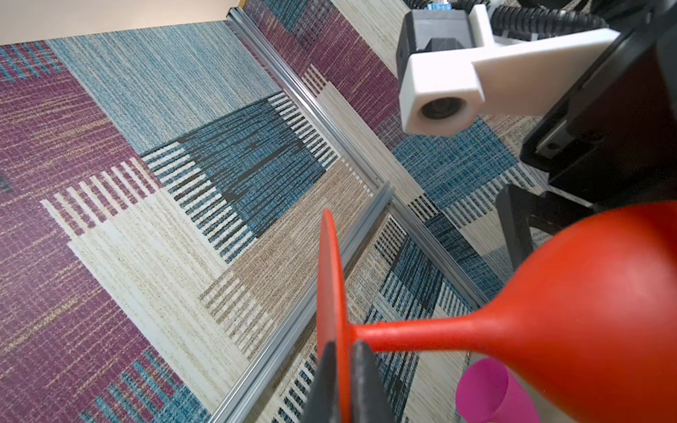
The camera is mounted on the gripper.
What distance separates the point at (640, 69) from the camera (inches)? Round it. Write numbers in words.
Four inches
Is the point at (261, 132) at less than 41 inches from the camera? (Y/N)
Y
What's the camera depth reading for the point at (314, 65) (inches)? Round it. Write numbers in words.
Thirty-one inches
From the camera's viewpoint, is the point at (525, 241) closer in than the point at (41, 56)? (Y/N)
Y
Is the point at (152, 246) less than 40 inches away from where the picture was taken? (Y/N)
Y
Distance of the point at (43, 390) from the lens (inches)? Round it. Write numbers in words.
Fifteen inches
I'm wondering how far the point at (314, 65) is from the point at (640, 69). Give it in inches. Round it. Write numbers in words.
Thirty inches
